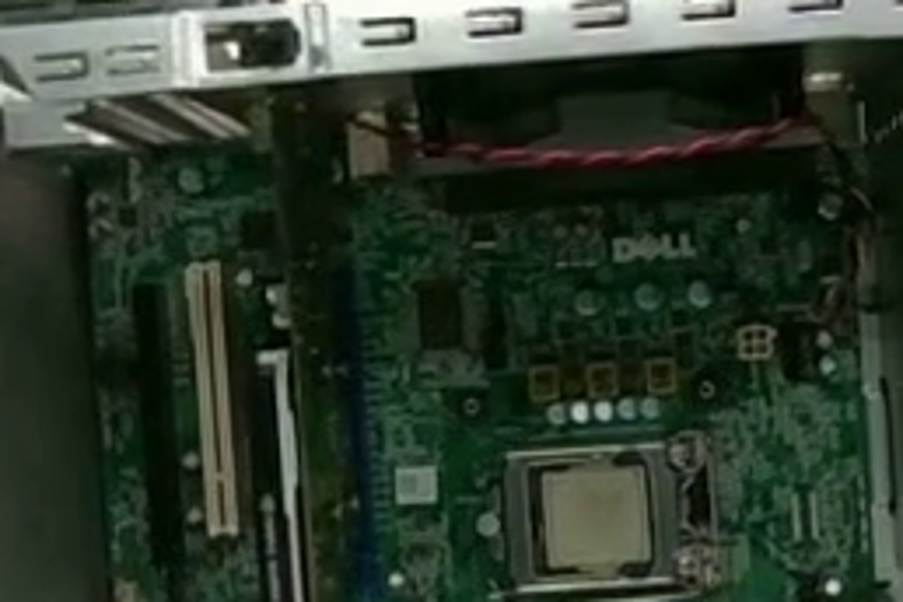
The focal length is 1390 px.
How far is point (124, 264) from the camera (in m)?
0.440
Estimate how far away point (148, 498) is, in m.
0.437
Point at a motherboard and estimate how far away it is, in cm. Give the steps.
Pixel: (428, 414)
Endpoints: (110, 545), (871, 490)
Size in pixels = sqrt((871 - 110)**2 + (545 - 490)**2) = 763 px
Real size ~ 24.2 cm
Depth = focal length * real size / size in pixels = 1390 * 24.2 / 763 = 44.1 cm
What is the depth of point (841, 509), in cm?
43.9
